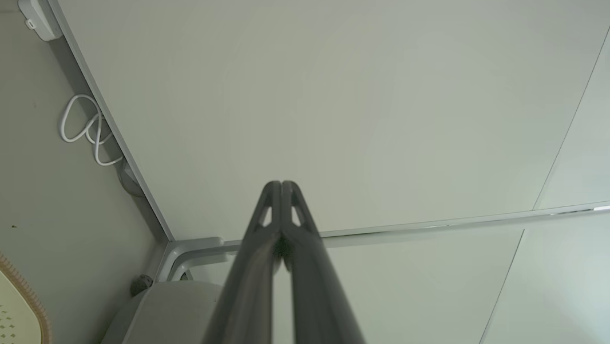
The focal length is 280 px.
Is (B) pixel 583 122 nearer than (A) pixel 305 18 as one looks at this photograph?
No

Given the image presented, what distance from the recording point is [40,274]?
1.658ft

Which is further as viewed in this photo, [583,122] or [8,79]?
[583,122]

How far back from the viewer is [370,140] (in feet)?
2.43

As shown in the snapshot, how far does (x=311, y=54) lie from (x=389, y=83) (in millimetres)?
198

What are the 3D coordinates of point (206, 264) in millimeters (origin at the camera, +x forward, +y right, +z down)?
(989, -353, 333)

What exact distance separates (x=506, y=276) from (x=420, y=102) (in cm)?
80.3

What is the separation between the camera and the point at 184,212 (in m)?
0.85

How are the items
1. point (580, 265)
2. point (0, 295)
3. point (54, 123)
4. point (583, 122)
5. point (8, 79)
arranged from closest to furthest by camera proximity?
point (0, 295) → point (8, 79) → point (54, 123) → point (583, 122) → point (580, 265)

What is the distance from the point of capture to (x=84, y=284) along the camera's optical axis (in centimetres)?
61.1

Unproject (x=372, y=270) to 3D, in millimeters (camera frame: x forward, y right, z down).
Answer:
(1018, 241, 354)

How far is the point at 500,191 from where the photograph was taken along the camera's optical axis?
850 millimetres

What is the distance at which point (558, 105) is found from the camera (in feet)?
2.33

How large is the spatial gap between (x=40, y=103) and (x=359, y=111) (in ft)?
2.34

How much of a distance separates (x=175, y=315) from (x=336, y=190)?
0.52m

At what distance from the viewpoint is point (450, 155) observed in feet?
2.55

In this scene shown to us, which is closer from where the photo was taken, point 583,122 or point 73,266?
point 73,266

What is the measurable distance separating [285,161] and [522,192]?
0.72 meters

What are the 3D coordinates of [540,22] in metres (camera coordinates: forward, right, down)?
(0.606, 0.510, -0.323)

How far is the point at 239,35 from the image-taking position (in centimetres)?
58.6

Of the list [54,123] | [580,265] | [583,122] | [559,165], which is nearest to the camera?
[54,123]

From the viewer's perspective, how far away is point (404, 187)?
83.1 centimetres

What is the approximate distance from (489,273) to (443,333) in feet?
1.35
